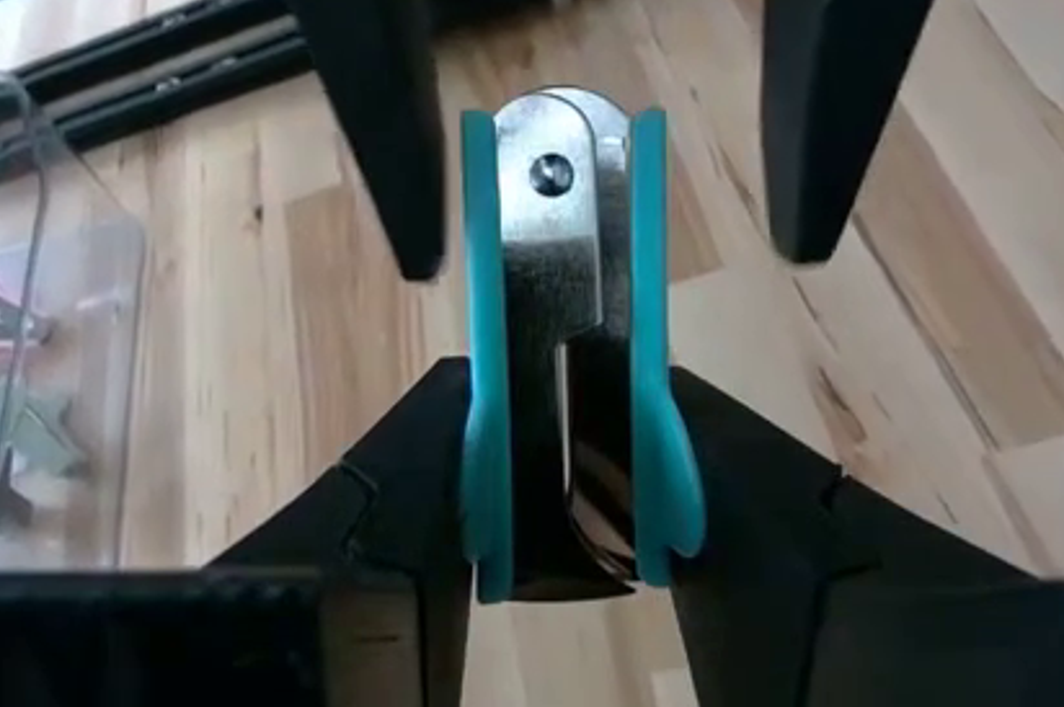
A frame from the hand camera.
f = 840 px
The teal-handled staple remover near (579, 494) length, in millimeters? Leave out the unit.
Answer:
57
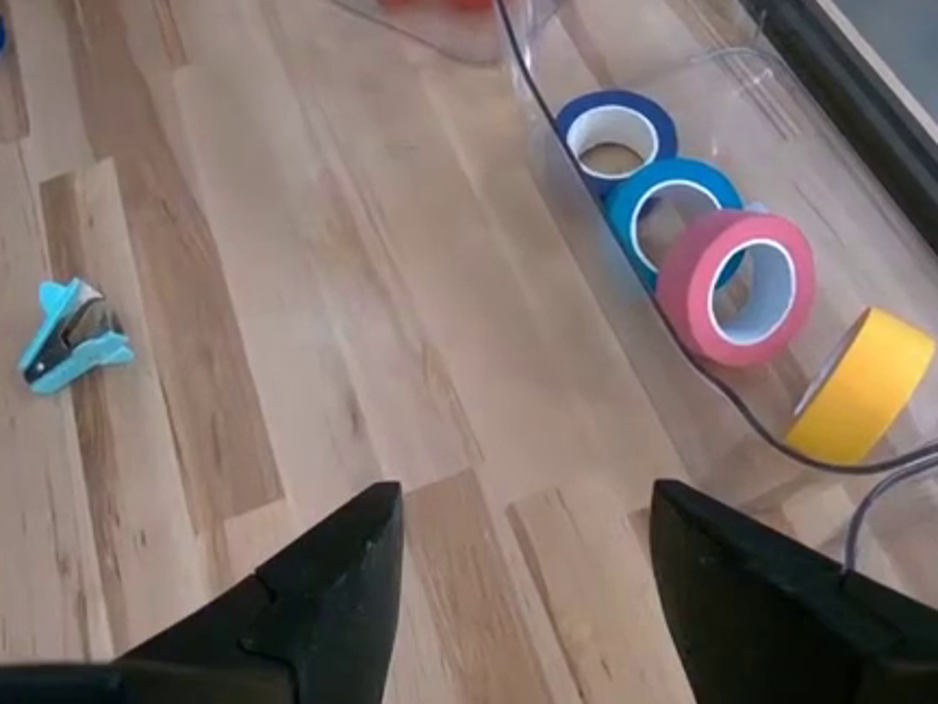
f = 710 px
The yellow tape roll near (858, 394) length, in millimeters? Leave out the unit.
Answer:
56
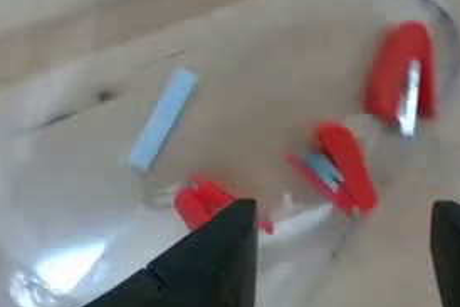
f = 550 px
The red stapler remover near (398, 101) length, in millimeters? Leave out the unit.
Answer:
45
